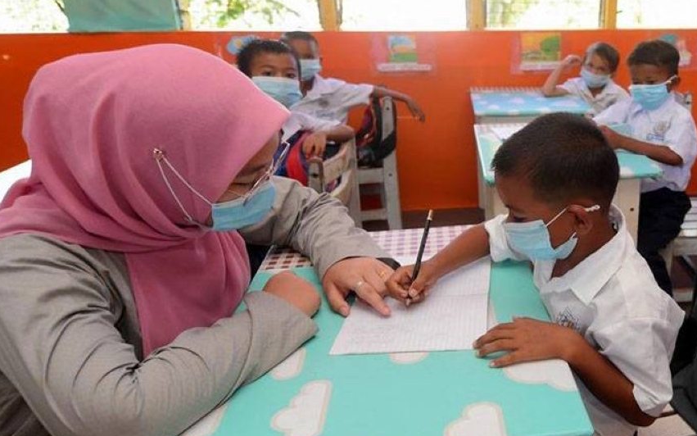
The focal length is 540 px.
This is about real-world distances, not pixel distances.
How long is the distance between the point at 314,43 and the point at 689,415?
2521 mm

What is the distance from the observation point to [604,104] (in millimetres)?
3102

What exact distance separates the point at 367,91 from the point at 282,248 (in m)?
2.10

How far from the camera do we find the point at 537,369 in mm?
716

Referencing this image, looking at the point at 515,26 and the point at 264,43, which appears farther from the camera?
the point at 515,26

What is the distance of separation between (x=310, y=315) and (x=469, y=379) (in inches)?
11.3

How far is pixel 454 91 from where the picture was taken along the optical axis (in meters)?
3.56

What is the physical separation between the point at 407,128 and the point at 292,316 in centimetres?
297

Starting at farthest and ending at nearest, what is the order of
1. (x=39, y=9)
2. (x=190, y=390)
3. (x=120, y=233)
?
1. (x=39, y=9)
2. (x=120, y=233)
3. (x=190, y=390)

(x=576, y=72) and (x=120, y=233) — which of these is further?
(x=576, y=72)

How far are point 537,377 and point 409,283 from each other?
0.96 ft

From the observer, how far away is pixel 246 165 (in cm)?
80

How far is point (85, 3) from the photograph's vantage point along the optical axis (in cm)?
334

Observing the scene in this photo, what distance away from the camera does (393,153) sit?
2.99 m

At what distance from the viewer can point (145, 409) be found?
61cm

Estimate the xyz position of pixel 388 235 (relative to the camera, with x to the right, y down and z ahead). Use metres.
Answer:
(0.10, 0.04, 1.30)

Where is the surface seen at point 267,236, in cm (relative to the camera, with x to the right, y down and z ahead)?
(-18, 4, 120)

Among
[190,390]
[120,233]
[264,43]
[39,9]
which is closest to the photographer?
[190,390]

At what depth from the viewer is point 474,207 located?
3.81 metres

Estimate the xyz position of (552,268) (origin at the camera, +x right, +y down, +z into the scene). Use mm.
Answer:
(373, 92, 1000)

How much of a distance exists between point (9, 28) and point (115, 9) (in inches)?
29.6

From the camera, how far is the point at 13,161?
12.1ft

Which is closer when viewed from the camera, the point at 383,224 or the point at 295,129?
the point at 295,129
